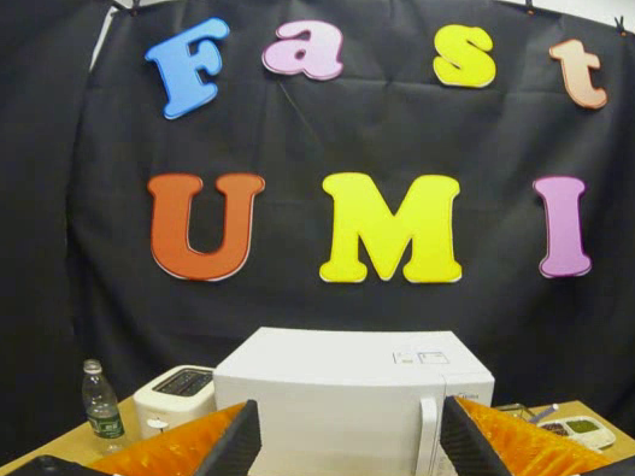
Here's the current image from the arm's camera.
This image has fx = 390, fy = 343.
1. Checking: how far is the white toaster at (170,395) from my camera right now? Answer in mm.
Roughly 564 mm.
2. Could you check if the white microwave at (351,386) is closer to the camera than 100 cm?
yes
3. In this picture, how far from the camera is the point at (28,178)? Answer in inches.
About 29.6 in.
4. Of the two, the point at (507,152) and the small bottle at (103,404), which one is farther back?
The point at (507,152).
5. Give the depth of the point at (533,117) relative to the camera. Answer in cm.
Estimated at 86.5 cm.
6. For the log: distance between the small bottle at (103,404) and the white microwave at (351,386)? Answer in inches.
roughly 16.4 in
